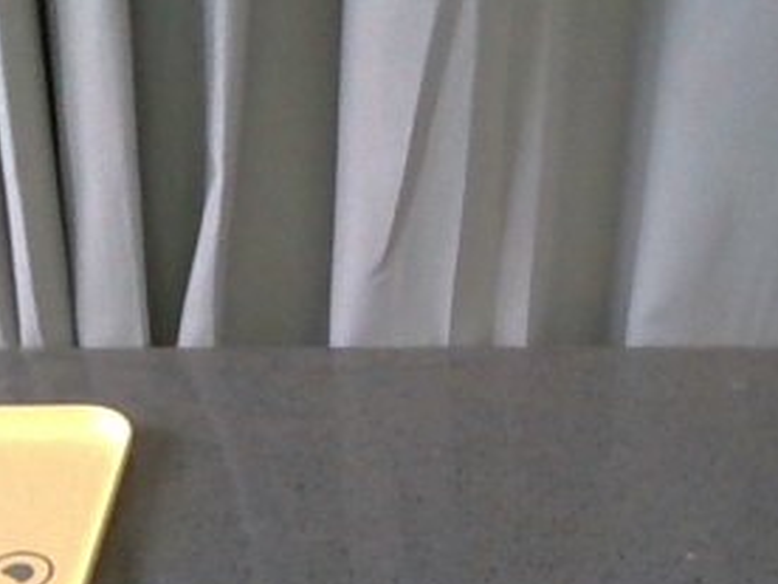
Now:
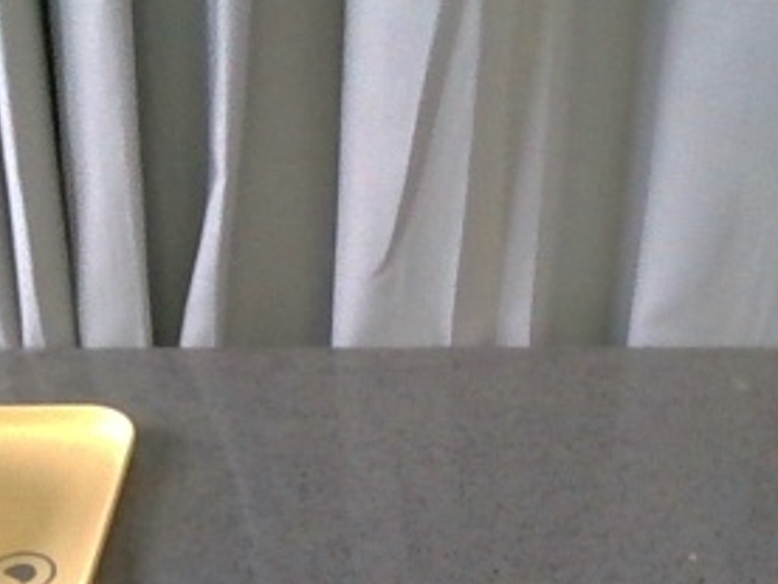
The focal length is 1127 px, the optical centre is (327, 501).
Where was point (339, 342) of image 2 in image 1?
[337, 342]
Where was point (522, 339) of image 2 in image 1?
[520, 339]
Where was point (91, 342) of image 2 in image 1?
[89, 342]
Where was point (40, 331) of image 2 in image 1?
[38, 331]
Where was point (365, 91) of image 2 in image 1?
[362, 91]
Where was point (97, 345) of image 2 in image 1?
[94, 345]
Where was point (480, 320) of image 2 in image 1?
[478, 319]
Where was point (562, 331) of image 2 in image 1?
[559, 330]
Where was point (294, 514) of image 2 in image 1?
[292, 514]
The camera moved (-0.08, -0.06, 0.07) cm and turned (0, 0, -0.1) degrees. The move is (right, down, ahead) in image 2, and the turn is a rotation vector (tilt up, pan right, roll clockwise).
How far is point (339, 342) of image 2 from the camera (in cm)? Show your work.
In image 1: (337, 342)
Lens distortion: small
Corrected for the turn = (337, 342) rotated by (0, 0, 0.1) degrees = (337, 342)
Disparity in x = 337 - 339 = -2 px, too small to triangulate
Depth ≈ 70.5 cm
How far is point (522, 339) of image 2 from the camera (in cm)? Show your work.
In image 1: (520, 339)
Lens distortion: small
Corrected for the turn = (520, 339) rotated by (0, 0, 0.1) degrees = (520, 339)
Disparity in x = 520 - 522 = -2 px, too small to triangulate
Depth ≈ 69.1 cm
